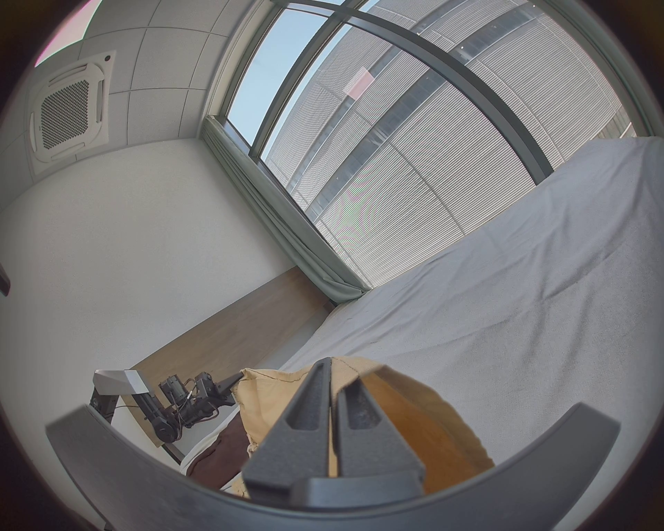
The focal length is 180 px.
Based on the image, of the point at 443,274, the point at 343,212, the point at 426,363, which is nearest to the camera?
the point at 426,363

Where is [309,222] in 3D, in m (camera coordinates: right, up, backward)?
(-0.156, 0.330, -1.329)

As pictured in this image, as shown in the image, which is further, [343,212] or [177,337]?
[343,212]

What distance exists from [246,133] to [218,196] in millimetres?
782

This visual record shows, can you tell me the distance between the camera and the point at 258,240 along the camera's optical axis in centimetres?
137.1

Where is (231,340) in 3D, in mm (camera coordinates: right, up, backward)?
(-567, -426, -904)

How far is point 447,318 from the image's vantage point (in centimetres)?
38.6

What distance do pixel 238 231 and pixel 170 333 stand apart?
86.8cm

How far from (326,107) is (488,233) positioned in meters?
1.245

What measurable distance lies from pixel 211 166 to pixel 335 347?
1965 millimetres

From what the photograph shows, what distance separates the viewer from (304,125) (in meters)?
1.131

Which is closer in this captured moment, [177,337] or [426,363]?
[426,363]

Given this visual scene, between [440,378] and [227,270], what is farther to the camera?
[227,270]

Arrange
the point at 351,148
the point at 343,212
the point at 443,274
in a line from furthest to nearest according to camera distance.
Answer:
1. the point at 343,212
2. the point at 351,148
3. the point at 443,274

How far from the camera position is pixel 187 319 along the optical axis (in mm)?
839

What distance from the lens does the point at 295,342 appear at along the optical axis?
1097 mm

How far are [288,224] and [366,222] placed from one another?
0.564 m

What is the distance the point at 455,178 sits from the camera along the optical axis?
78.2 cm

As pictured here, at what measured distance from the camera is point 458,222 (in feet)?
2.860

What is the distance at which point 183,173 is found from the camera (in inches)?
49.02

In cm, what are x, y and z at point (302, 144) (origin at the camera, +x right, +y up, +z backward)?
(-21.7, 93.7, -120.8)

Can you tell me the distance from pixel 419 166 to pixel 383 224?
0.419 meters

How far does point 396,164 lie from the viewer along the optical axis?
3.038 ft
